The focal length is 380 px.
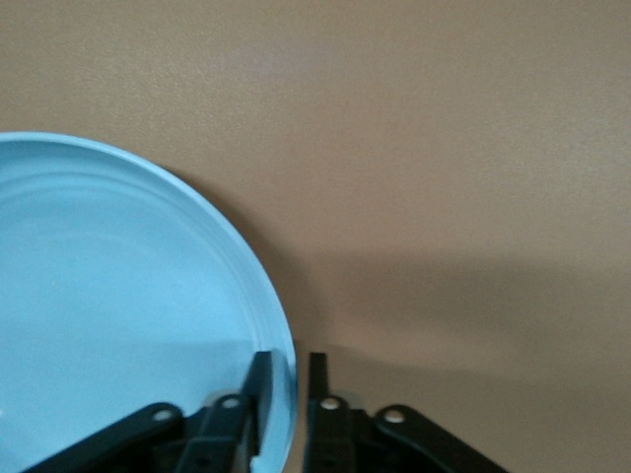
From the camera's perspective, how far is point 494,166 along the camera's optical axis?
16.0cm

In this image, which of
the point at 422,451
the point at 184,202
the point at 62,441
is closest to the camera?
the point at 422,451

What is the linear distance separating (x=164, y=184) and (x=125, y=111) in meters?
0.042

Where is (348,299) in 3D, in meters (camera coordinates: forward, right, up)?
(0.169, 0.014, -0.027)

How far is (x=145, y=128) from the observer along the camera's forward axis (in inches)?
6.36

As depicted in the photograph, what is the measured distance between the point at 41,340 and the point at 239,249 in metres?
0.106

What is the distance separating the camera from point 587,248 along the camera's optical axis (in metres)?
0.164

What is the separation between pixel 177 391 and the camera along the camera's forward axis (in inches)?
6.81

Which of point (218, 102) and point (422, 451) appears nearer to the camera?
point (422, 451)

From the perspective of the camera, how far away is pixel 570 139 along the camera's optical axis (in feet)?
0.519

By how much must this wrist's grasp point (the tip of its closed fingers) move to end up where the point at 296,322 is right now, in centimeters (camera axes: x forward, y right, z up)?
(0.7, 0.1, 2.2)

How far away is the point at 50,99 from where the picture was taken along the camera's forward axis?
0.161m

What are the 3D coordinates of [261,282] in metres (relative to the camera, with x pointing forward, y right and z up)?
(0.150, -0.022, -0.017)

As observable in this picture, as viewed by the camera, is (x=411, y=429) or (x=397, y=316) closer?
(x=411, y=429)

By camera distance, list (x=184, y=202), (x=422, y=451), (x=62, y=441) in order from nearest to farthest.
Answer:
(x=422, y=451), (x=184, y=202), (x=62, y=441)

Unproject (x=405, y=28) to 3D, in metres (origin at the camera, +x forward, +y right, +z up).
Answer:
(0.154, 0.036, 0.085)

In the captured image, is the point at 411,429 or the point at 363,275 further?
the point at 363,275

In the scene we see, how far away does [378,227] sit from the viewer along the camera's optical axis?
16.5cm

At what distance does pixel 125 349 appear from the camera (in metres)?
0.172

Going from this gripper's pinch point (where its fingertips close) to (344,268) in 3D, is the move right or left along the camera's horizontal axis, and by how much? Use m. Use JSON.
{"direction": "right", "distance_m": 0.022}

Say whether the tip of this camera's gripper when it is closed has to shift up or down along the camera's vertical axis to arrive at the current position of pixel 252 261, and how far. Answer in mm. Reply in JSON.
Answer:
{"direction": "up", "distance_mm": 51}

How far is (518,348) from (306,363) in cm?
9.6

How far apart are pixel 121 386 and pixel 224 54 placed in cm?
15.5

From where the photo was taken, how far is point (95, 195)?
15.8cm

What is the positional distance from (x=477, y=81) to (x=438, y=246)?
2.77 inches

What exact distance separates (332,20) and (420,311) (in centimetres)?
12.9

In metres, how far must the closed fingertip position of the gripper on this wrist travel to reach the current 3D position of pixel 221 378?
0.033
